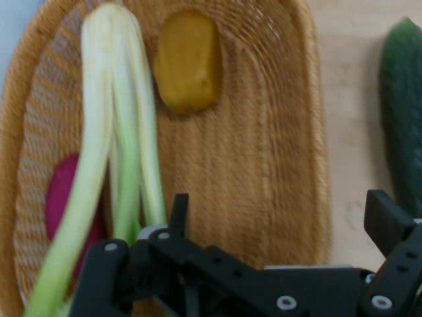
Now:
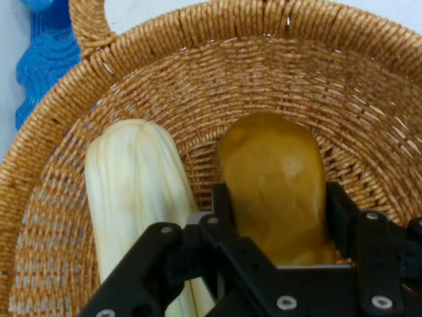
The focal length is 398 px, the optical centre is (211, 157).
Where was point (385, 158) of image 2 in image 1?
[262, 43]
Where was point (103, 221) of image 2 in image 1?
[87, 56]
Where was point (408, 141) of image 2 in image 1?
[274, 32]
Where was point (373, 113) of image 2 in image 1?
[258, 15]
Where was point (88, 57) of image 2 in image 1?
out of view
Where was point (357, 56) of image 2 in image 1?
out of view
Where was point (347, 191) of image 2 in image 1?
[238, 63]
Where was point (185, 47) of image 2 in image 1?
out of view
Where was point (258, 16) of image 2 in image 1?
out of view
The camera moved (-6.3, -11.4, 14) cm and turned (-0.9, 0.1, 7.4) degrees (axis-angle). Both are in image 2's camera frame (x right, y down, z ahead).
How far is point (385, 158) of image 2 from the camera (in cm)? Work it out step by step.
Match in image 1: (262, 43)
Lens distortion: small
With the camera's turn undone = (262, 43) rotated by (0.9, -0.1, -7.4) degrees = (246, 31)
Disparity in x = 246 - 385 = -139 px
Pixels from centre = 246 - 211 = 35 px
Depth = (focal length * move right - pixels from centre * move ahead) / disparity = (398 * (-6.3) - 35 * 14) / (-139) = (-2507.4 - 490) / (-139) = -2997.4 / (-139) = 21.6 cm
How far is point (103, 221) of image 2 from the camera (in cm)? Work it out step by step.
Match in image 1: (87, 56)
Lens distortion: small
With the camera's turn undone = (87, 56) rotated by (0.9, -0.1, -7.4) degrees = (73, 66)
Disparity in y = 66 - 221 = -155 px
Pixels from centre = 66 - 157 = -91 px
Depth = (focal length * move down - pixels from centre * move ahead) / disparity = (398 * (-11.4) - (-91) * 14) / (-155) = (-4537.2 - (-1274)) / (-155) = -3263.2 / (-155) = 21.1 cm
